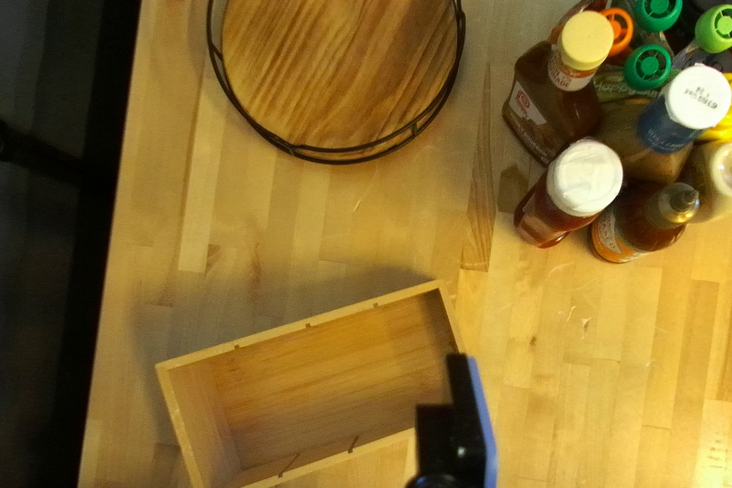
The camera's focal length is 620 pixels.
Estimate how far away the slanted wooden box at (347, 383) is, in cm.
56.7
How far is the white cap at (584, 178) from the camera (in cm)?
46.3
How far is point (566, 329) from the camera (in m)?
0.612
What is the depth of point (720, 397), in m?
0.607
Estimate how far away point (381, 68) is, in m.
0.596
